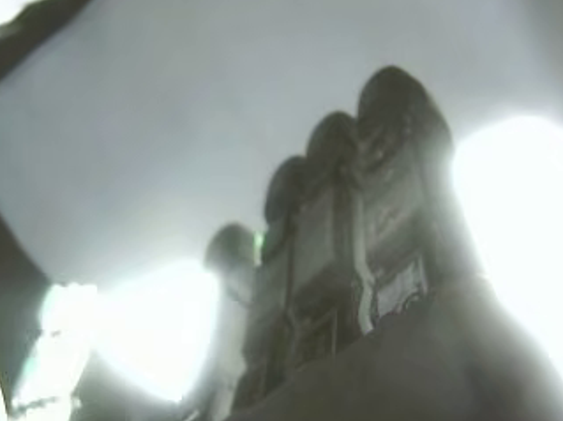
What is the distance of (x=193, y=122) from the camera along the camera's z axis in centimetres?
42.6

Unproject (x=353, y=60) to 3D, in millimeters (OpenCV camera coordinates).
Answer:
(41, -86, 358)

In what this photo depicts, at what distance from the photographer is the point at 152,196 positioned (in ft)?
1.55

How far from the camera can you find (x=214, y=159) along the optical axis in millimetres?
431

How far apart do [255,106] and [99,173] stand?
16.3 centimetres

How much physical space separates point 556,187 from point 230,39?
0.714 ft

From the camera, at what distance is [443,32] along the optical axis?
1.096ft

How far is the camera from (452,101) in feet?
1.14

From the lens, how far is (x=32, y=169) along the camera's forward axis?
0.52 m

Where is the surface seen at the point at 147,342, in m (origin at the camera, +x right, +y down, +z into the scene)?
(-0.135, 0.132, 0.565)

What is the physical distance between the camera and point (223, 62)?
39.6 cm

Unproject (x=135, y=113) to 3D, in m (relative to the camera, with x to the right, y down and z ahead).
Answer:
(-0.110, -0.072, 0.445)

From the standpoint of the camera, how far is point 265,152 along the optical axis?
1.348ft

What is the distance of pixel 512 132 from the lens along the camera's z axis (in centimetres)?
34.5
